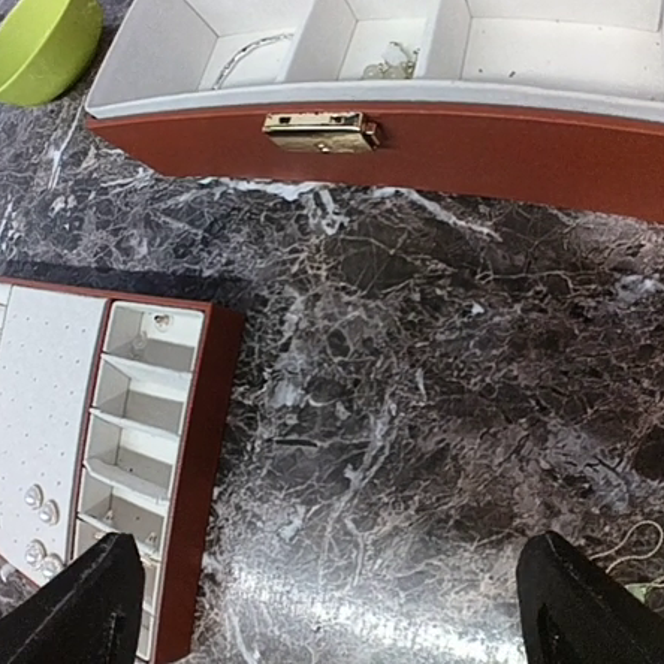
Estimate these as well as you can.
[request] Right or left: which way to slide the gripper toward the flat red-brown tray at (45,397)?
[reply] Confirmed: left.
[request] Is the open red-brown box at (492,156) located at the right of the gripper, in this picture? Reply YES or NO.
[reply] YES
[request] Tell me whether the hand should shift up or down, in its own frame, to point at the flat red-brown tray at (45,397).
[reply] Shift down.
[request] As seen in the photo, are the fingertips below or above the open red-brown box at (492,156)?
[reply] In the photo, the fingertips are below the open red-brown box at (492,156).
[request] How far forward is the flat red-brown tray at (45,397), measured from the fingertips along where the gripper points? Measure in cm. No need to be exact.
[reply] Still 12 centimeters.
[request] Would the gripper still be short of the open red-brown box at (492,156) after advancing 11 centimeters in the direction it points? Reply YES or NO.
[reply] NO
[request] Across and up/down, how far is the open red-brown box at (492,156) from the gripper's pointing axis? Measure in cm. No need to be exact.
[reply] It's 5 centimeters right and 7 centimeters up in the gripper's frame.
